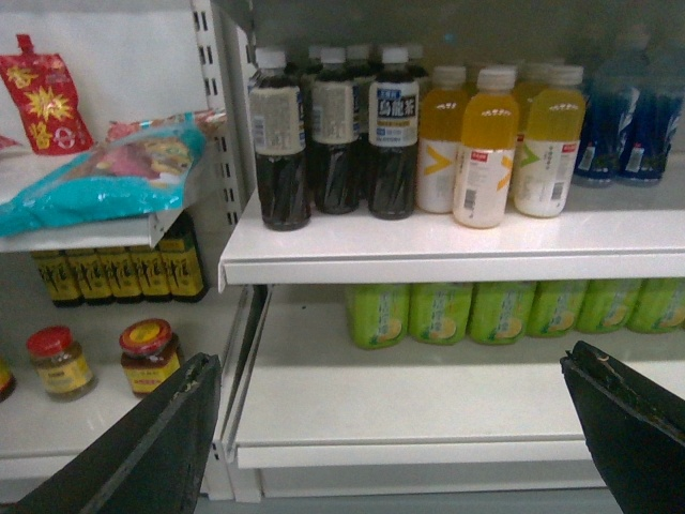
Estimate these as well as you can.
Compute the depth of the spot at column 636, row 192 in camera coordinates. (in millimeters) 659mm
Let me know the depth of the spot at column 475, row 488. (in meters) 0.696m
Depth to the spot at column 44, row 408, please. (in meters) 0.646m
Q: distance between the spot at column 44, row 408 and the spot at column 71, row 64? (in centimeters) 54.6cm
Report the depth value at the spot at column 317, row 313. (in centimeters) 83.5cm
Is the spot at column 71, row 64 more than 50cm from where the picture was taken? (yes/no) Yes
